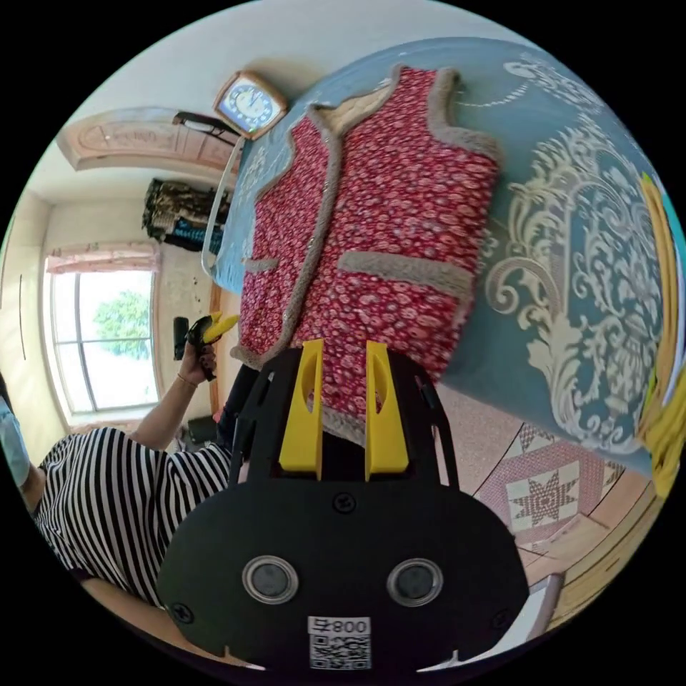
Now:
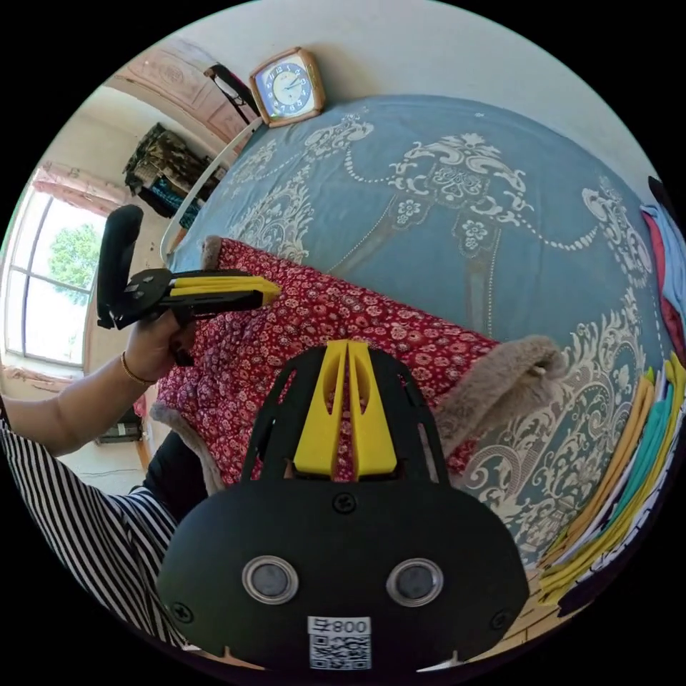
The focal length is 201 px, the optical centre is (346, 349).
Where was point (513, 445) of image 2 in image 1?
[528, 254]
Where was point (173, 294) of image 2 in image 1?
moved
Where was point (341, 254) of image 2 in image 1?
hidden
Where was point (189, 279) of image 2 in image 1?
moved
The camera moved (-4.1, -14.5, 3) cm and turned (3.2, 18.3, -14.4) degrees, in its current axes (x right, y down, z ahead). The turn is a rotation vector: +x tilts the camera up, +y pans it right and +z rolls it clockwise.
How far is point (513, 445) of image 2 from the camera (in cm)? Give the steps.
In image 1: (528, 254)
Lens distortion: too large to triangulate
Estimated depth ≈ 15.5 cm
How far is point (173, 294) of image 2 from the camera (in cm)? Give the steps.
In image 1: it moved, so can't triangulate
Estimated depth ≈ 14.3 cm
